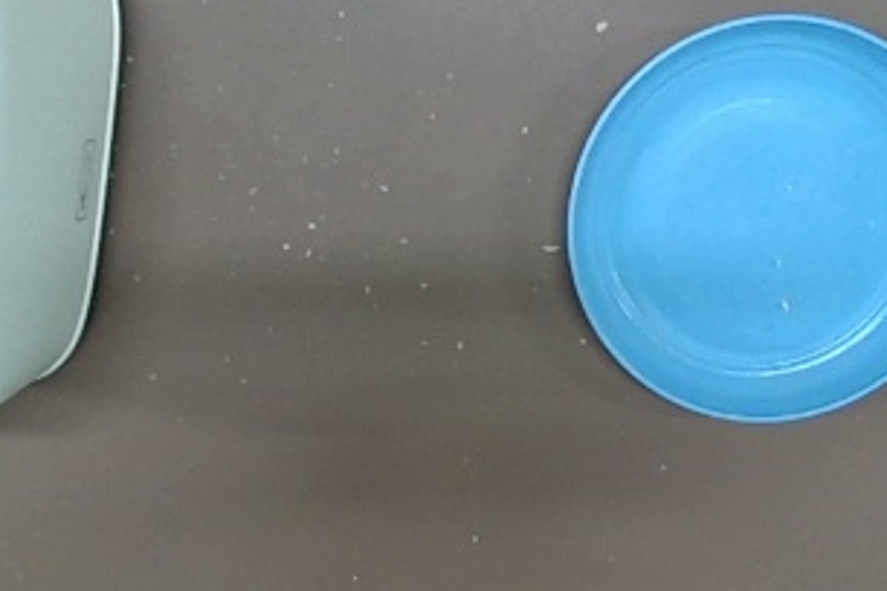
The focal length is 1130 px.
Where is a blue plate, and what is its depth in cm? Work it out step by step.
Position in the image: (775, 189)
Endpoints: (772, 15), (772, 418)
Apparent span = 418 - 15 = 403 px
True span ≈ 19.8 cm
Distance = focal length · true span / apparent span = 1130 · 19.8 / 403 = 55.5 cm
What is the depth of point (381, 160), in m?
0.555
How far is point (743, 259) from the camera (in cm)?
56.2
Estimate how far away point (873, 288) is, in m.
0.565
